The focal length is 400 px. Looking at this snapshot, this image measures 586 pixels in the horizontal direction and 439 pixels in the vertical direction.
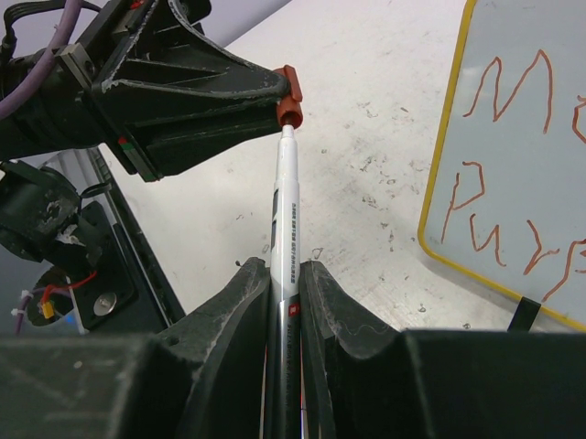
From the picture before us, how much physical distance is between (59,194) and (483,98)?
40.4cm

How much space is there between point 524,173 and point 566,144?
0.100 feet

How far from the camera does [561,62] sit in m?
0.225

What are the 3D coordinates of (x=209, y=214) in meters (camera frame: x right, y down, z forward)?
(-0.104, -0.006, 0.491)

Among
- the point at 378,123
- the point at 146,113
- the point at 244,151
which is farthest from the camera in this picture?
the point at 244,151

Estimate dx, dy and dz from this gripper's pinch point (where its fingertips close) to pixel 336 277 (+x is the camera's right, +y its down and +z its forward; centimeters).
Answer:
(4.5, 3.8, 23.5)

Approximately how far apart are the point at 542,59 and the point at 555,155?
58mm

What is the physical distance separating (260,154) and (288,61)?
0.655 feet

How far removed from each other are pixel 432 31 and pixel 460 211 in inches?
14.32

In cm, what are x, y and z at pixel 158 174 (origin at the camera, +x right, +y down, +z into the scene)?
(-7.3, -2.5, 21.6)

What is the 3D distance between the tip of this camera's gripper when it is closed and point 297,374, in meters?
0.047

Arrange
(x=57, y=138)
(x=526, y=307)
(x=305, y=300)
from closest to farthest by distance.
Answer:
(x=305, y=300) < (x=57, y=138) < (x=526, y=307)

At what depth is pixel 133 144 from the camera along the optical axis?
19.8 centimetres

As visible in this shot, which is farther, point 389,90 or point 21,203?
point 389,90

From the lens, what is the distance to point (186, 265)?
0.455 metres

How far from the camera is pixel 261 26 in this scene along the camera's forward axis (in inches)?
28.62

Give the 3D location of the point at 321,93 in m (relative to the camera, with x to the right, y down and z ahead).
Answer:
(0.040, -0.176, 0.555)

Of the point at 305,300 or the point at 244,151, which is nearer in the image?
the point at 305,300

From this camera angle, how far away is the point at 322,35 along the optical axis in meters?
0.644

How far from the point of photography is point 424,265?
362mm

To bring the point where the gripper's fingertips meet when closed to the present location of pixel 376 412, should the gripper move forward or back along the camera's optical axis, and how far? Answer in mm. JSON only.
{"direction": "back", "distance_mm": 110}

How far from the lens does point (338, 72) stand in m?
0.572

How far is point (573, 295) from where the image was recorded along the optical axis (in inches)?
10.63

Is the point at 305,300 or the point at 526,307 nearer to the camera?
the point at 305,300

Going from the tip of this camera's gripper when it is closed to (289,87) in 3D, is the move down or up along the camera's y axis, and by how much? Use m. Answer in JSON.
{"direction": "up", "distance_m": 0.077}

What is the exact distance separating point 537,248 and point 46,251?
0.455 m

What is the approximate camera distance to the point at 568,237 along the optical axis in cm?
25.8
